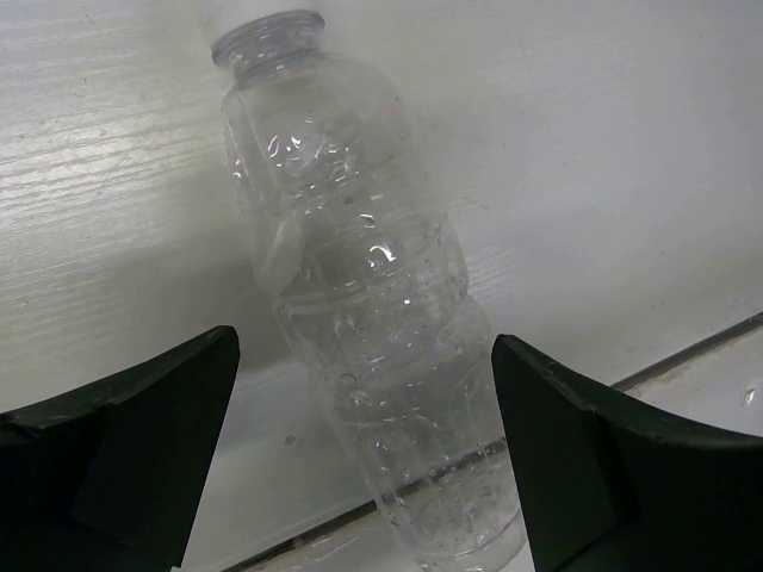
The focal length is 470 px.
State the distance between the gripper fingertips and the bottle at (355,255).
41 mm
